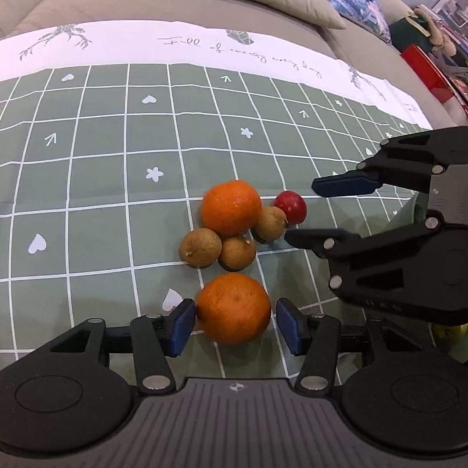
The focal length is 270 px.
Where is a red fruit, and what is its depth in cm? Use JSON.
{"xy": [292, 207], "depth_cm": 21.3}
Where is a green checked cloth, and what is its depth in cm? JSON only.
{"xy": [55, 216], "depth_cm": 16.4}
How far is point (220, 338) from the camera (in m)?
0.146
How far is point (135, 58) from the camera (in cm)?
25.5
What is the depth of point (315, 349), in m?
0.078
